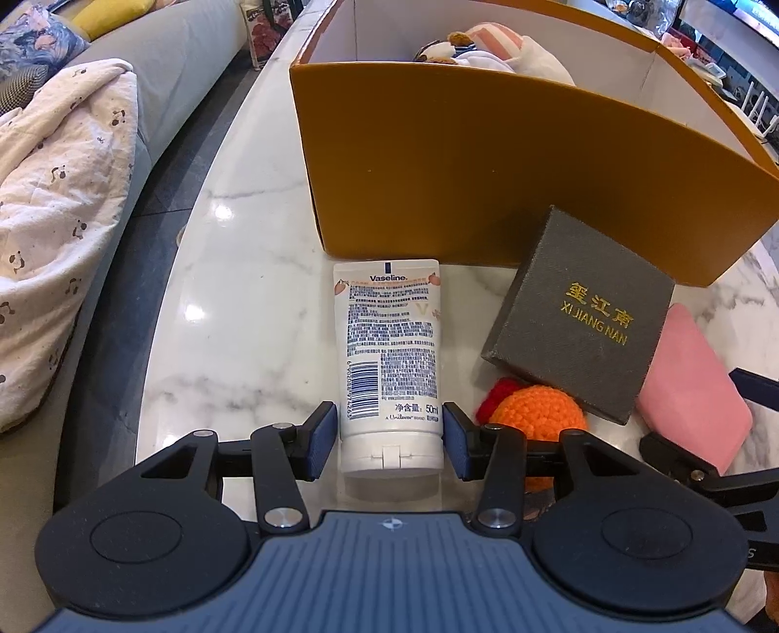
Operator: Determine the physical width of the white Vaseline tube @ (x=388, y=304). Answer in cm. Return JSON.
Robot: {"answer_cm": 3.6}
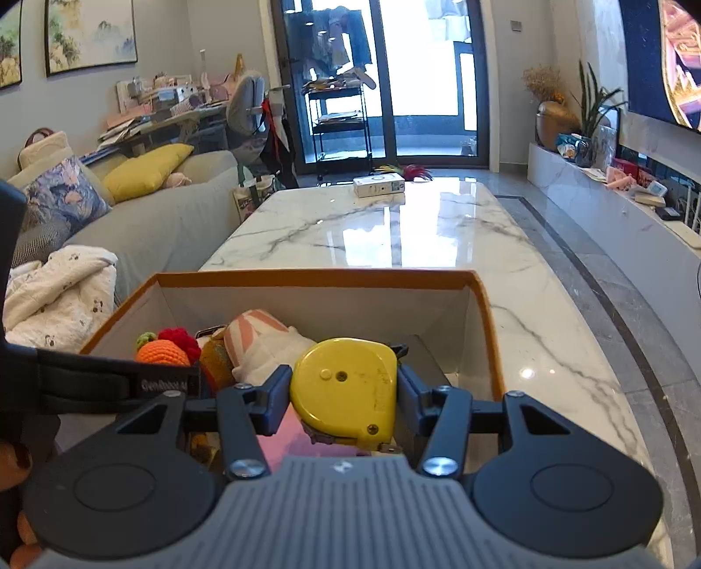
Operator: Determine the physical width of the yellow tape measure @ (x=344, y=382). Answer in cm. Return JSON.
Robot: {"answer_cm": 3.7}
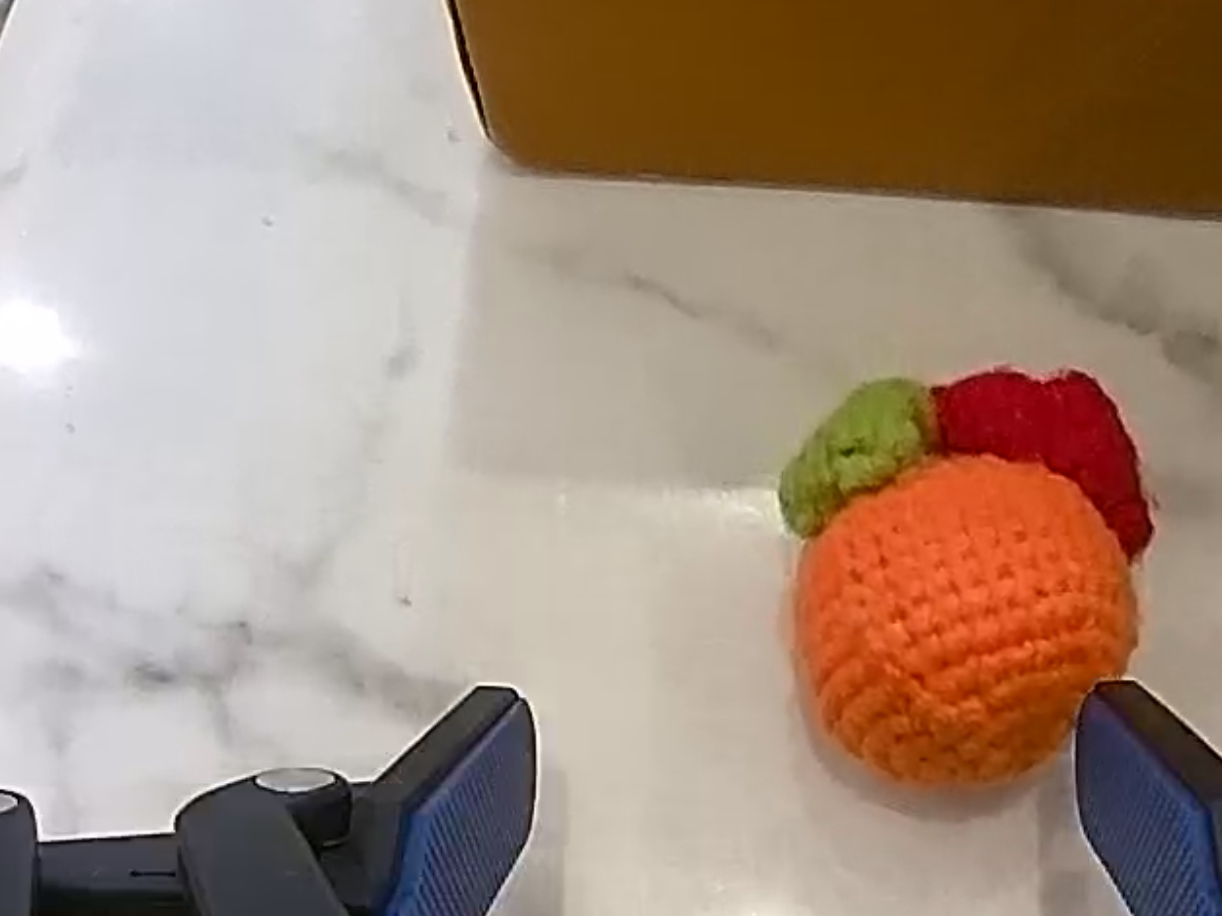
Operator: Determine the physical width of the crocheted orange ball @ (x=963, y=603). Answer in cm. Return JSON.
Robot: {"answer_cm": 4.0}
